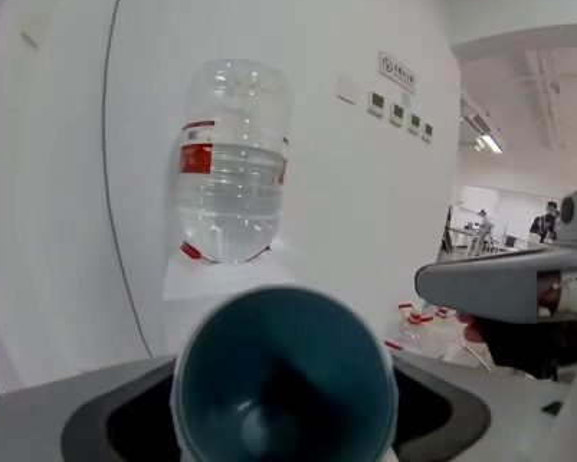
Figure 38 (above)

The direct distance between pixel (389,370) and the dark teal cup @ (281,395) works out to 7.3 centimeters.
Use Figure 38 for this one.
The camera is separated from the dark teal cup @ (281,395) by 10.5 centimeters.
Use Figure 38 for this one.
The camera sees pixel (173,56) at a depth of 48.3 centimeters.
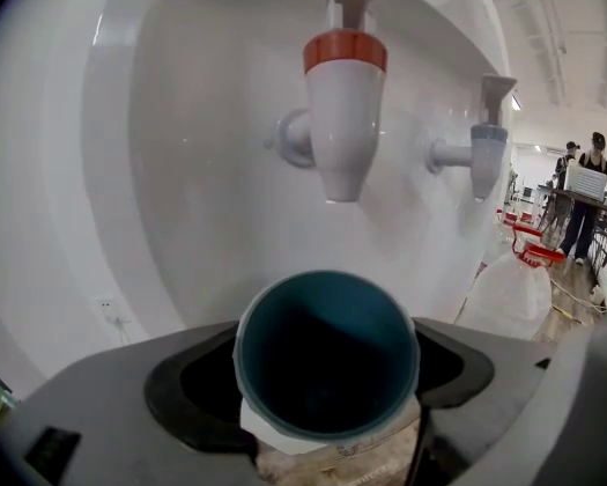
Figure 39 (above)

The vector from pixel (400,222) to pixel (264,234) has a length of 10.2 centimeters.
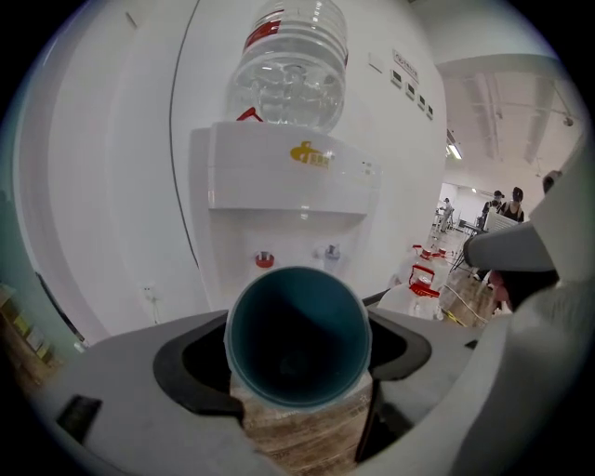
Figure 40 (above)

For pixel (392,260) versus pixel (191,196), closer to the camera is pixel (191,196).
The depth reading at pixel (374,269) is 82.1 centimeters.
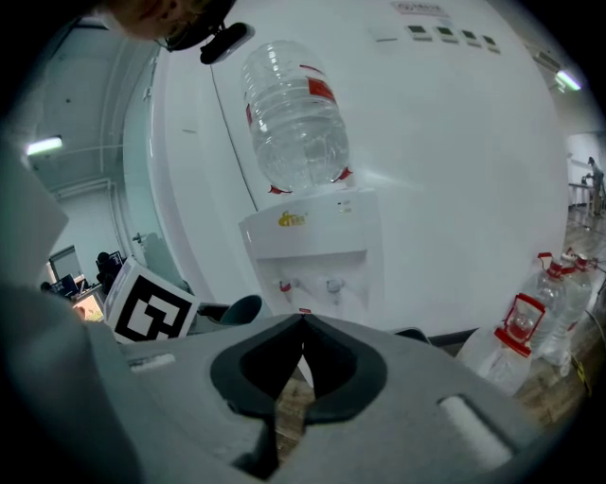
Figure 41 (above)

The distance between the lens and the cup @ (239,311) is 22.2 centimeters.
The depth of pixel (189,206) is 58.9 centimeters.
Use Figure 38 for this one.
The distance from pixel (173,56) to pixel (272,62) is 30.8 centimeters.
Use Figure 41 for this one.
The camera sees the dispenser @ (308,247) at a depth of 26.4 centimeters.
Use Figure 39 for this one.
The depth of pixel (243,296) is 10.6 centimeters.
